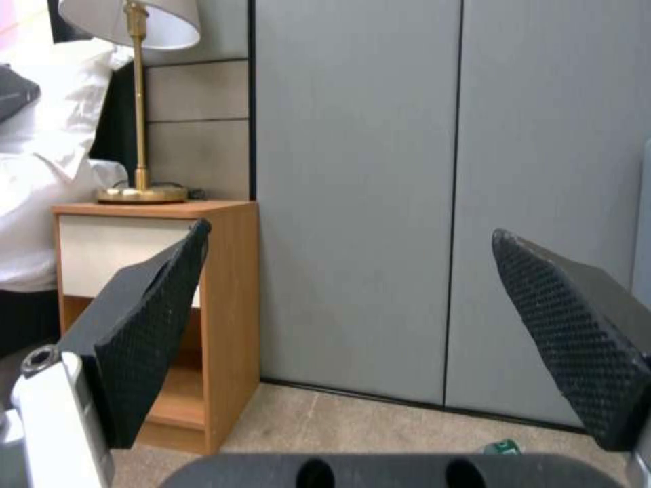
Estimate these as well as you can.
<question>Work out how far the wooden nightstand seen at <224, 324> is from the camera's viewpoint. Answer in centimetres. Format: JSON</question>
<answer>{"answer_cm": 78.3}</answer>
<question>Tell me how far into the scene the spot at <628, 406> sits, measured from the camera. Answer in centimetres. Format: JSON</question>
<answer>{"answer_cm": 7.0}</answer>
<question>Work out how far the spot at <277, 114> is from the camera's viewpoint. Answer in centimetres. Format: JSON</question>
<answer>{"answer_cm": 93.3}</answer>
